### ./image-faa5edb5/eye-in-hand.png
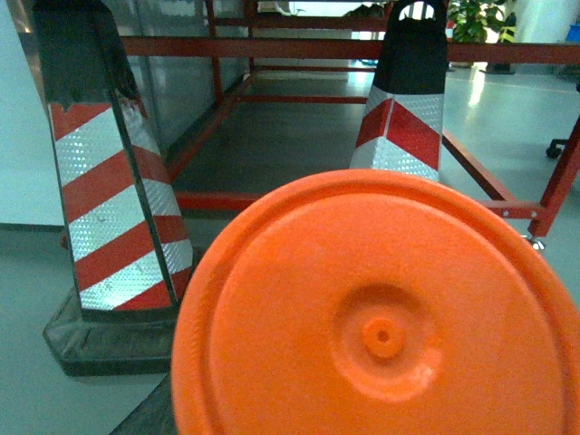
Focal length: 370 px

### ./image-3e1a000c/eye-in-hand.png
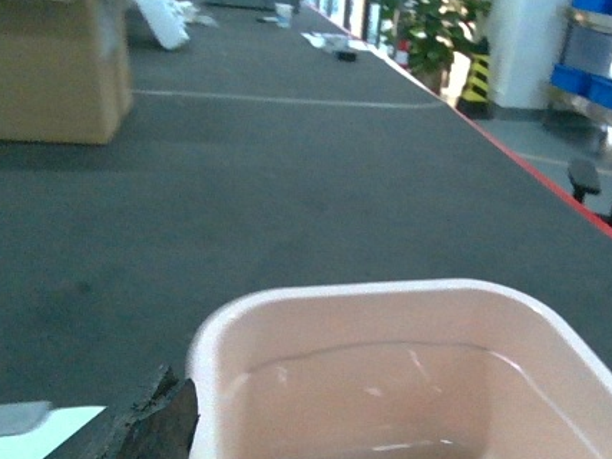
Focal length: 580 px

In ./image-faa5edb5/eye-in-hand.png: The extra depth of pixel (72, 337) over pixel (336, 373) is 0.659 m.
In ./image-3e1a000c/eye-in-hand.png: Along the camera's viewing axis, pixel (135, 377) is 0.523 m out.
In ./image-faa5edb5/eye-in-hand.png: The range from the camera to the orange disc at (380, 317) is 0.083 m.
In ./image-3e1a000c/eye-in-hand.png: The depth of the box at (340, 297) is 0.379 m.
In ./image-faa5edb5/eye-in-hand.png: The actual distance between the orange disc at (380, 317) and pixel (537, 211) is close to 1.228 m.
